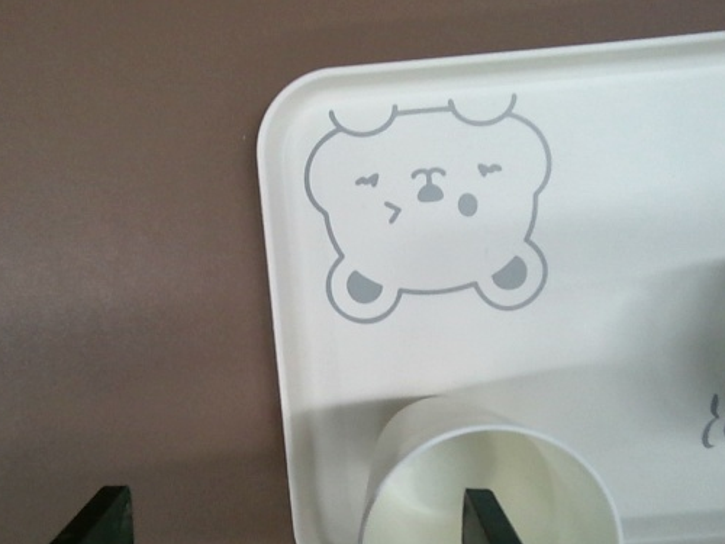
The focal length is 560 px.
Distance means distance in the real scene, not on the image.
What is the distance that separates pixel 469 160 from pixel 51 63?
0.600 feet

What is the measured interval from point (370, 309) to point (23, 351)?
0.504ft

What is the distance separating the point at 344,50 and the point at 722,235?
0.584ft

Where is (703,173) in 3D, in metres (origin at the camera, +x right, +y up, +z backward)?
(0.143, 0.041, -0.245)

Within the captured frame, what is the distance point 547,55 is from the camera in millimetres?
236

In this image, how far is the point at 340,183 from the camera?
0.240m

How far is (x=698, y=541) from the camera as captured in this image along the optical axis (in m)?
0.244

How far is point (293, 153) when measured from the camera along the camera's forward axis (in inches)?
9.38

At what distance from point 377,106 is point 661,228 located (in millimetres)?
131

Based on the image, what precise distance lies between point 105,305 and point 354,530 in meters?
0.147

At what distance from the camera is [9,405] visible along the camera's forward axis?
23.7 cm

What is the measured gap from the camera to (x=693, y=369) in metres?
0.245

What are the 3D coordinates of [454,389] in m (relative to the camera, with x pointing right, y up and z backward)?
(0.039, -0.051, -0.242)

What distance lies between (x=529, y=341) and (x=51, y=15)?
0.247m

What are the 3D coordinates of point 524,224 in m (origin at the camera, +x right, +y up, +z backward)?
(0.068, 0.020, -0.243)

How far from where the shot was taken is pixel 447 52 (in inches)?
9.58

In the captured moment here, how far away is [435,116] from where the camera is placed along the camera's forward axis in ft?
0.791

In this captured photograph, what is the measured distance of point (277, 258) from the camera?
0.777 ft
